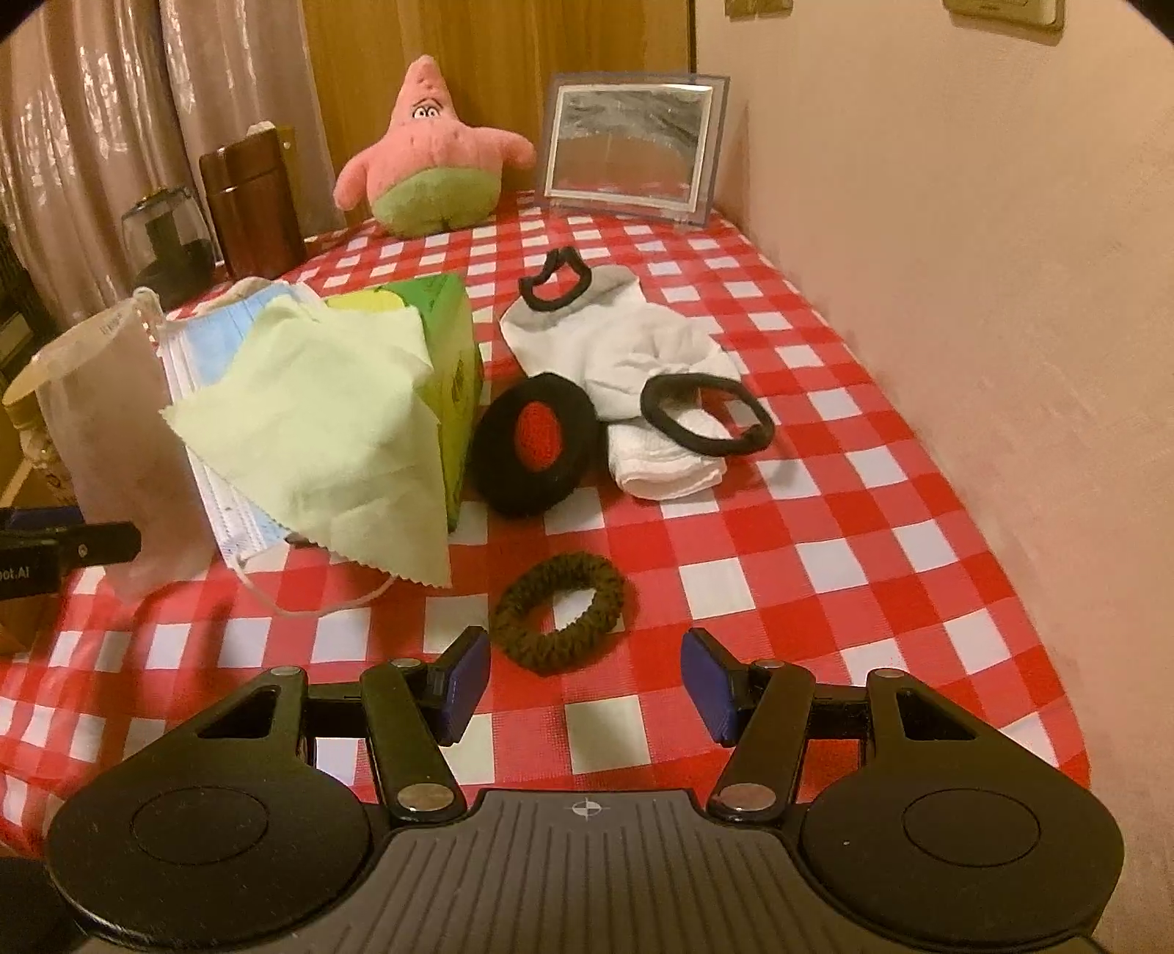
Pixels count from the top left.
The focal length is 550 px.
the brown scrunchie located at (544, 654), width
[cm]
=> About 5.5 cm
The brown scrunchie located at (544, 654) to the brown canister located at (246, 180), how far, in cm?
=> About 65.0 cm
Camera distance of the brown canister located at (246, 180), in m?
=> About 0.475 m
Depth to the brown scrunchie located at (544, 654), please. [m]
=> About 0.203 m
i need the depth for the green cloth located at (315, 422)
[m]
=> About 0.181 m
